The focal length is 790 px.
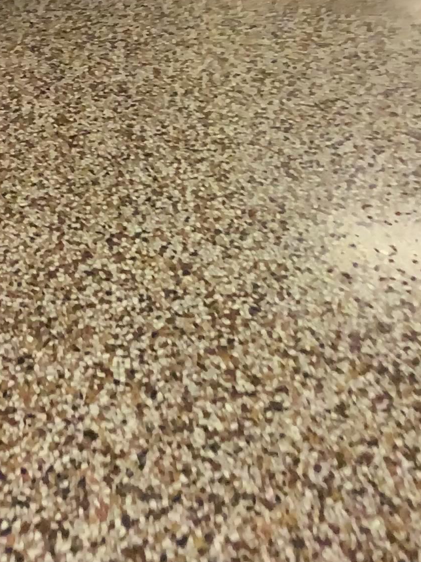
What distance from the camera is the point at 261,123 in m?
2.19

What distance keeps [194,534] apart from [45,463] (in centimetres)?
30

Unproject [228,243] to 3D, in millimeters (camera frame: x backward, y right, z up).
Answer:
(-1810, 40, 86)

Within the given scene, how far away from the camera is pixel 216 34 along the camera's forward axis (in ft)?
8.62

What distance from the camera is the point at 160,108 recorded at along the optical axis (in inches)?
89.8

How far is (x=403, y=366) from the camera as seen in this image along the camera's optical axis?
4.93 ft

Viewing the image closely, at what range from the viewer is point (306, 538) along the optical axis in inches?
49.7

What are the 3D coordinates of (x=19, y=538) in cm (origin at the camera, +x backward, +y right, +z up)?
(-129, -31, -41)

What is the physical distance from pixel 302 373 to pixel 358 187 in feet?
2.03

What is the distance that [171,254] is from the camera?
5.88 feet

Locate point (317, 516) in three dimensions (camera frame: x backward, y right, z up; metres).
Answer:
(-1.29, 0.17, -0.38)

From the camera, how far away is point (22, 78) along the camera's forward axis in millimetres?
2467

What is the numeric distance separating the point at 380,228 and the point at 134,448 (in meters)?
0.78

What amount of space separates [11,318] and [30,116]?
2.77 ft

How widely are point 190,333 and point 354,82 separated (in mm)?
1101

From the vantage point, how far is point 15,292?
5.69 ft

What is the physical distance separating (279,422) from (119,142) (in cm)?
104

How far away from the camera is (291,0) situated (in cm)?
280
